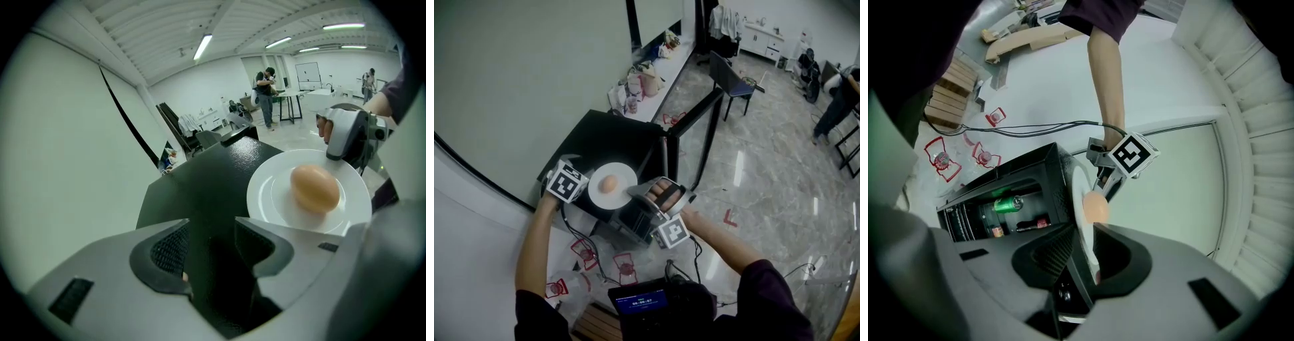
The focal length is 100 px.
For the point at (1120, 209) versus the green can at (1008, 203), closer to the camera is the green can at (1008, 203).
The camera sees the point at (1027, 229) at a depth of 38 centimeters.
When the point at (1147, 157) and the point at (1124, 220) are compared by camera distance, the farther is the point at (1124, 220).
The point at (1003, 154) lies at roughly 70 centimeters from the camera.
Looking through the camera, the point at (1120, 183) is about 26 centimeters away.
From the viewpoint of this photo, the point at (1143, 207) is 74 centimeters away.
